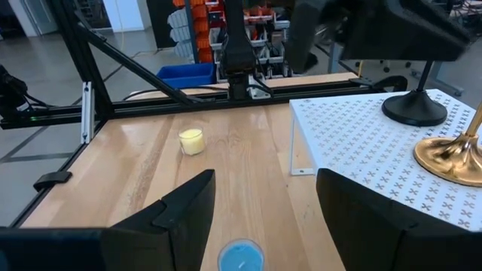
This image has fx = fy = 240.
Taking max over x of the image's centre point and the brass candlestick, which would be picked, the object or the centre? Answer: The object.
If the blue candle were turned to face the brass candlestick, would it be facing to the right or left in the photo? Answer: Right.
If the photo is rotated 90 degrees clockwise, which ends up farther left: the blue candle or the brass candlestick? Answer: The blue candle.
